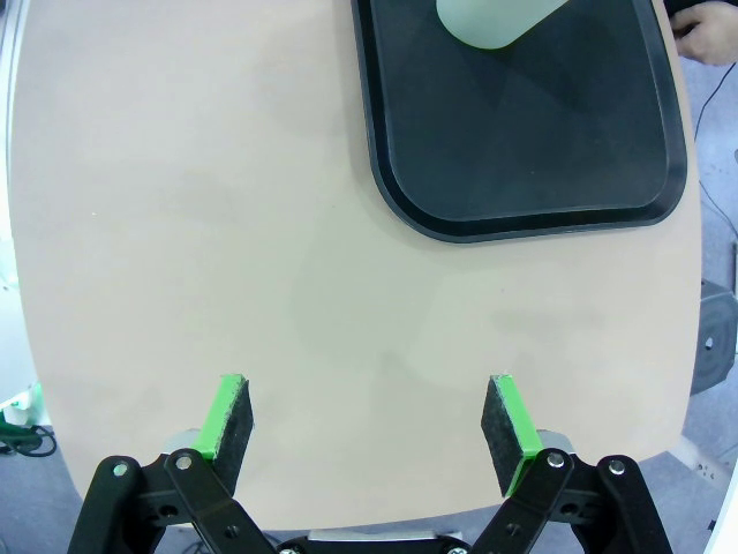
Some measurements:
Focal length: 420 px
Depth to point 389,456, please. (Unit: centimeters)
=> 31.1 cm
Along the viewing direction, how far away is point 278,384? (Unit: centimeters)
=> 29.7 cm
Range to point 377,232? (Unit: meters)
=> 0.283 m
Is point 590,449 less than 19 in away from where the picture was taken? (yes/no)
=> yes
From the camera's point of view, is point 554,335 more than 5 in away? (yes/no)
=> yes
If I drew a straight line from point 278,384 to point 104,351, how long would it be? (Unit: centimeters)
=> 14.8 cm
